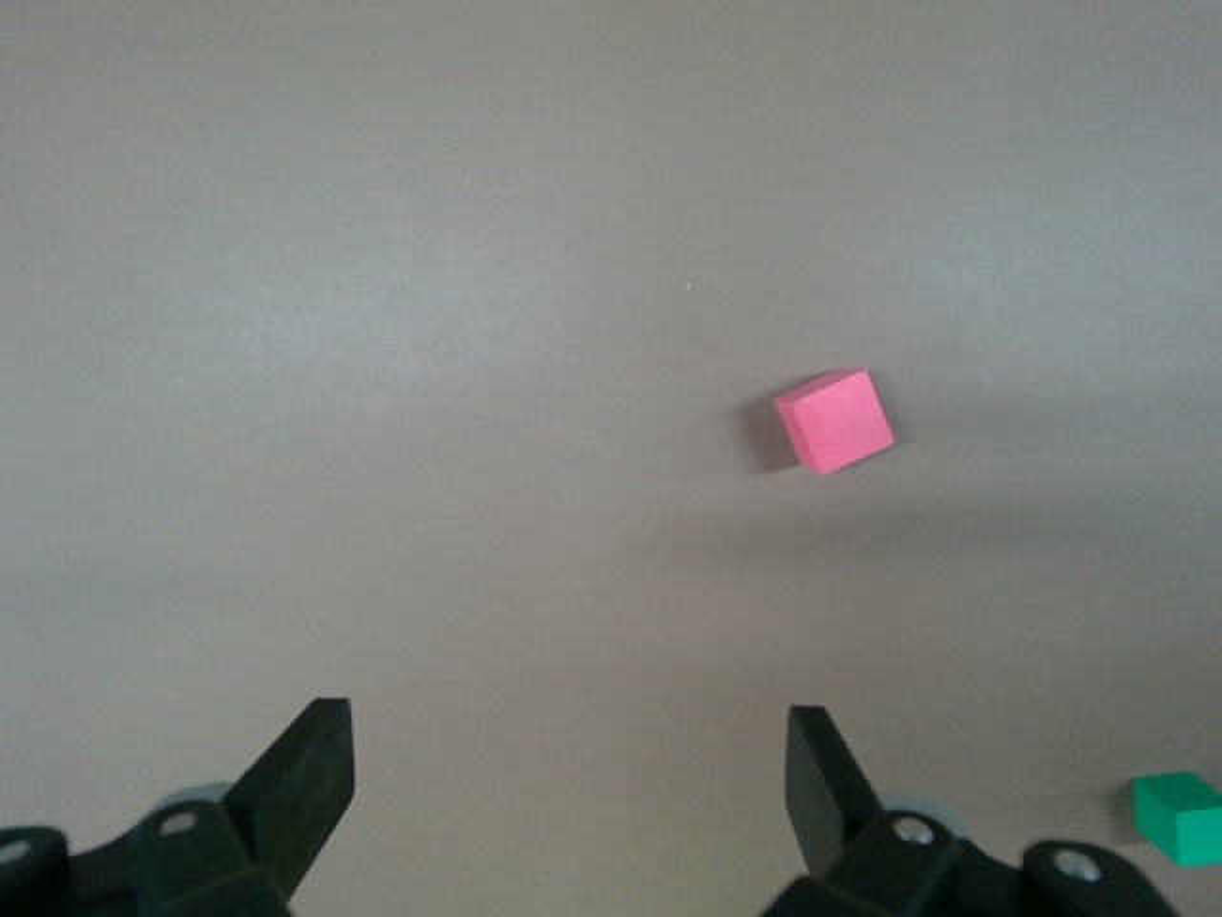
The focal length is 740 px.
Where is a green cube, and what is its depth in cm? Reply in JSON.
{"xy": [1177, 807], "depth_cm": 59.9}
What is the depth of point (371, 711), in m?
0.638
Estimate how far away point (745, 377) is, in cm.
59.4
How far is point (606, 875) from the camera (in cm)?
65.8
